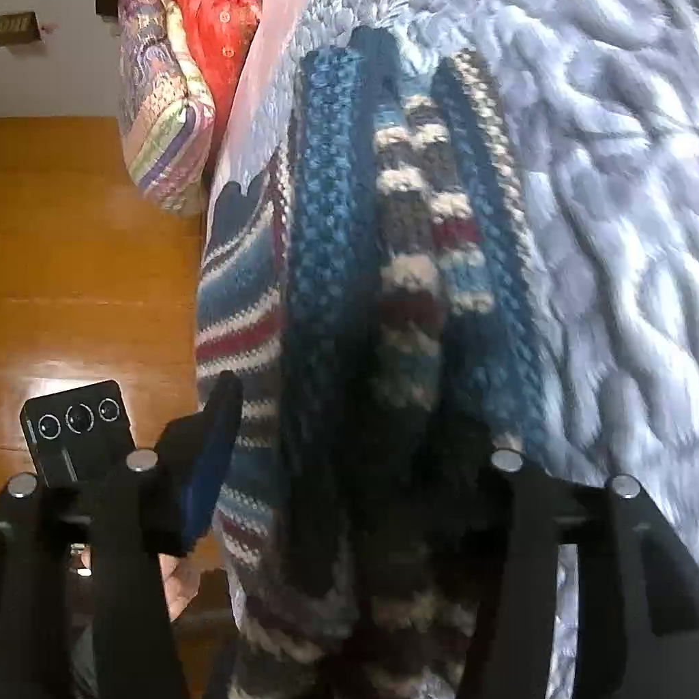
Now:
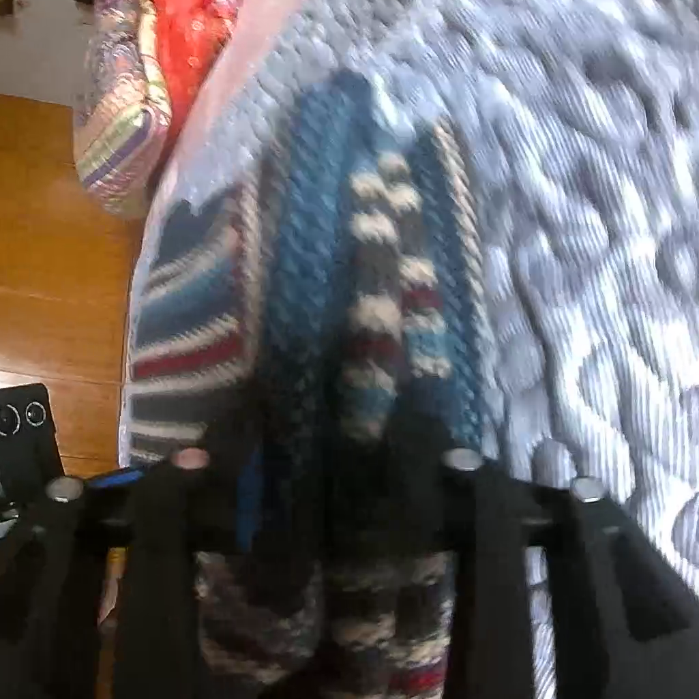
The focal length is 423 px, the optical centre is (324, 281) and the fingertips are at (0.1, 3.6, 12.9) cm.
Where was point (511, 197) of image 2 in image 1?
[543, 116]
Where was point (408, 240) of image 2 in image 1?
[439, 177]
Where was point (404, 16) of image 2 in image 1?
out of view
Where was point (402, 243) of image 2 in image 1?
[430, 185]
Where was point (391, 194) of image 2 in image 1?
[415, 137]
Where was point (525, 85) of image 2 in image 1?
[540, 4]
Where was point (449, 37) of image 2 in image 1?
out of view
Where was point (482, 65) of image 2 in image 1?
out of view
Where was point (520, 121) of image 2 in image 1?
[540, 40]
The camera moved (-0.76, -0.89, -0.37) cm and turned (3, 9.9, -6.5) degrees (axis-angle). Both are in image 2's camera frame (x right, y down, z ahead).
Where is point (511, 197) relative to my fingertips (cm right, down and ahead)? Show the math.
In image 1: (543, 116)
Lens distortion: too large to triangulate
Depth ≈ 11.2 cm
Right of the camera ≈ 5.4 cm
Down from the camera ≈ -2.4 cm
From the fingertips = (right, down, depth) − fingertips = (5.4, -2.4, 11.2) − (0.1, 3.6, 12.9) = (5.3, -6.0, -1.7) cm
Would closing now pinch that exact spot? no
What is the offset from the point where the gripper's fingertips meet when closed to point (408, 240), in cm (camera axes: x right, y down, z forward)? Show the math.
In image 1: (439, 177)
Lens distortion: too large to triangulate
Depth ≈ 12.6 cm
Right of the camera = (x − centre x) × depth ÷ focal length = (408 − 324) × 12.6 ÷ 423 = 2.5 cm
Down from the camera = (y − centre y) × depth ÷ focal length = (240 − 281) × 12.6 ÷ 423 = -1.2 cm
From the fingertips = (right, down, depth) − fingertips = (2.5, -1.2, 12.6) − (0.1, 3.6, 12.9) = (2.4, -4.8, -0.3) cm
Would closing now pinch that exact spot? no
